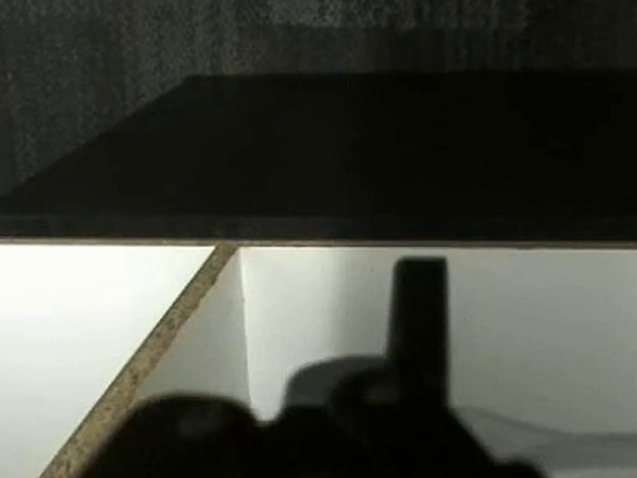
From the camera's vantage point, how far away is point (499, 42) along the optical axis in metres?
1.04

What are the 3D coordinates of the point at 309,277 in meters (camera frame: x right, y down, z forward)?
(-0.004, 0.021, 0.613)

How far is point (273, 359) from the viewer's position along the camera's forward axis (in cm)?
62.9

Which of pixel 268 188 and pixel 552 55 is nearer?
pixel 268 188

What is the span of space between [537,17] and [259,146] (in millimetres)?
355

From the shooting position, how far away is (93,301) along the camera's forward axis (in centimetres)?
62.8

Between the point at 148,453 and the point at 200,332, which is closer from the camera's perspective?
the point at 148,453

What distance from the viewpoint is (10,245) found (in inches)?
24.81

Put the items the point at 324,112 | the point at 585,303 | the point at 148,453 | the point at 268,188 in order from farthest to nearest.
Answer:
the point at 324,112 > the point at 268,188 > the point at 585,303 > the point at 148,453

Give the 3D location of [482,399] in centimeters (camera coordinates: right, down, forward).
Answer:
(9.1, 8.9, 62.1)

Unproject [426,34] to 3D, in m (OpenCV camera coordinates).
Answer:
(0.101, -0.188, 1.049)

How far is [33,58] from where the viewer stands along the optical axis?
1.12 m

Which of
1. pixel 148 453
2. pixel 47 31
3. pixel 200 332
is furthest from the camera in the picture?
pixel 47 31

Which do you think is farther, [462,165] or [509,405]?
[462,165]

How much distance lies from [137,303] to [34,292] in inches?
2.22

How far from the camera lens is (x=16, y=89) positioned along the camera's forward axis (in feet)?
3.71

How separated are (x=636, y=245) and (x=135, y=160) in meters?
0.35

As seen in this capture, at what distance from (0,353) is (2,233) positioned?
66 mm

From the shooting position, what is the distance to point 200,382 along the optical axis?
53.5 centimetres

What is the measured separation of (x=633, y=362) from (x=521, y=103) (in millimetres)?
354

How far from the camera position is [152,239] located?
2.092ft

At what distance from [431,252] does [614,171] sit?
0.17 meters

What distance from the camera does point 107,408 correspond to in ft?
1.41
